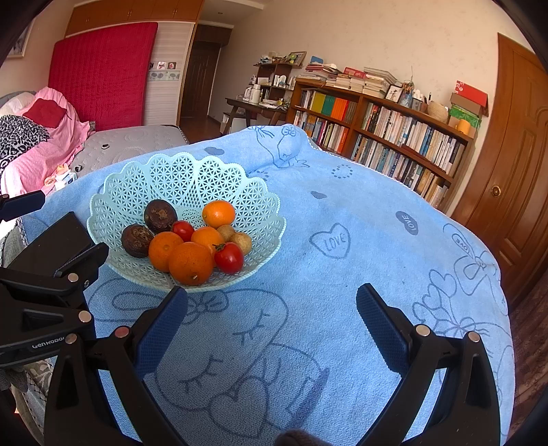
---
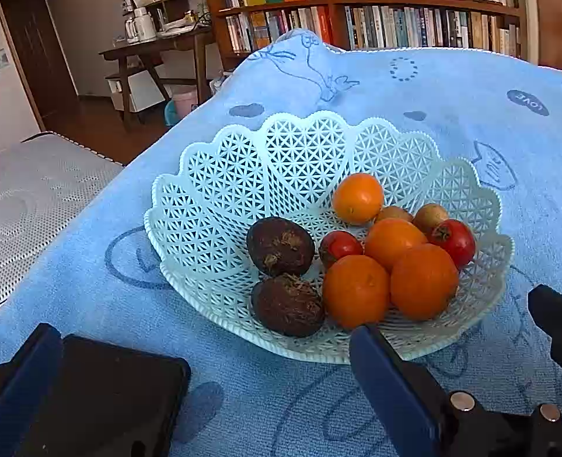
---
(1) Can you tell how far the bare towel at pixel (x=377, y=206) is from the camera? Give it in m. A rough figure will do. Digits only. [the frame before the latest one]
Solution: 0.4
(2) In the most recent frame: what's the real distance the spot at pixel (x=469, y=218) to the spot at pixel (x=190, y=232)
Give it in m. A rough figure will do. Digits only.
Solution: 0.2
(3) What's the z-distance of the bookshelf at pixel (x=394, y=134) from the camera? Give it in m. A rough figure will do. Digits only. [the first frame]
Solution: 1.1
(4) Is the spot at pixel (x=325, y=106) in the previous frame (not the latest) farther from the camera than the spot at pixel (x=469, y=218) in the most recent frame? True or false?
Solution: true
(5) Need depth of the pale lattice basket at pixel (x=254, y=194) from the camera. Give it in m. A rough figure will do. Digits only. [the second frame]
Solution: 0.3
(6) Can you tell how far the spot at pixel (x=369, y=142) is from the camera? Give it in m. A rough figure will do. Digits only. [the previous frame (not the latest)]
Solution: 1.3
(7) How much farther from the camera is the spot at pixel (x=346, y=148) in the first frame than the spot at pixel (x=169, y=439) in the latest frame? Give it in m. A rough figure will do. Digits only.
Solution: 1.3
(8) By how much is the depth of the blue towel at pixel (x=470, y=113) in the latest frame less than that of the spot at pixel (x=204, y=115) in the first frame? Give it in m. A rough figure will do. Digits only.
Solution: 4.3
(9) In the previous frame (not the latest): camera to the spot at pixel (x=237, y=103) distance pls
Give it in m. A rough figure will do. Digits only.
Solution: 2.3
